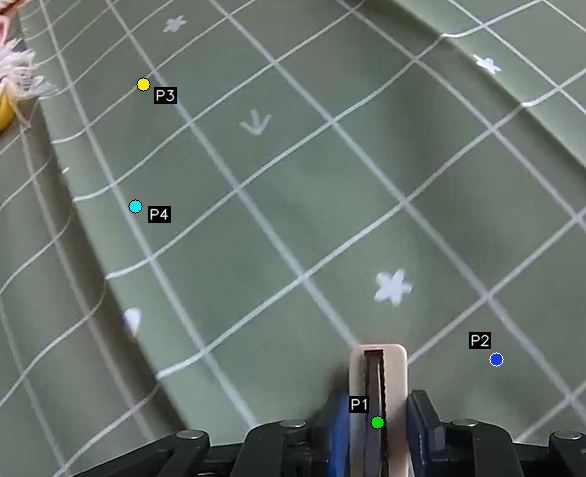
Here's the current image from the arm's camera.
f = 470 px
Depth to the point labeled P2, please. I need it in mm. 151
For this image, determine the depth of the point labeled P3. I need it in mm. 242
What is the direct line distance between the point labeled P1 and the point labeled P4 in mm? 142
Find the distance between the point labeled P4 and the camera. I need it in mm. 209
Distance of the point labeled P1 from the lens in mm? 134
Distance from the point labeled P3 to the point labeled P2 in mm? 220
